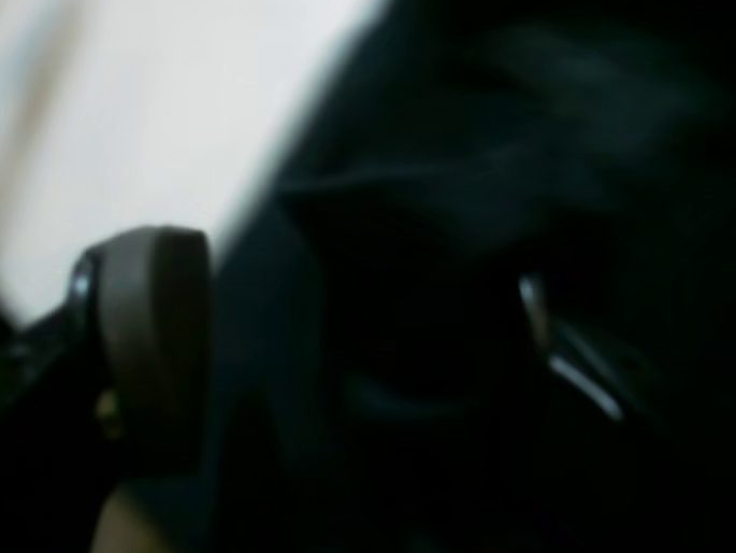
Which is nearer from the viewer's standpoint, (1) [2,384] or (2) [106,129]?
(1) [2,384]

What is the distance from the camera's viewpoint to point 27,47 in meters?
0.248

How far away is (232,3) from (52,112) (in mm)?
89

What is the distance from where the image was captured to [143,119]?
220 mm

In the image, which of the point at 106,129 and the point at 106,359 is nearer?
the point at 106,359

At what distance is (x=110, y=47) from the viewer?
0.760 feet

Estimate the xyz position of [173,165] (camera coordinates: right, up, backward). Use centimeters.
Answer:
(-7.0, 4.0, -21.1)

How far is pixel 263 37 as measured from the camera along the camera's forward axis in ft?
0.684

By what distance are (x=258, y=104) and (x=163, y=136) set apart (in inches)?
1.57

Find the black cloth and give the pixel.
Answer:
(604,250)

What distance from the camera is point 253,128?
0.663ft

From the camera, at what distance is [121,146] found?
22.1 centimetres

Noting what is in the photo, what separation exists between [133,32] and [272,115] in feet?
0.251

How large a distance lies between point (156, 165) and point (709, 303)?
0.178 m

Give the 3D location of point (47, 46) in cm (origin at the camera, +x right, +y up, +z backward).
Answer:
(-13.4, 9.6, -24.4)

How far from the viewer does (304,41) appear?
0.203m

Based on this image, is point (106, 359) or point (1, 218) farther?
point (1, 218)

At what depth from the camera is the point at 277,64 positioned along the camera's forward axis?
0.671 feet
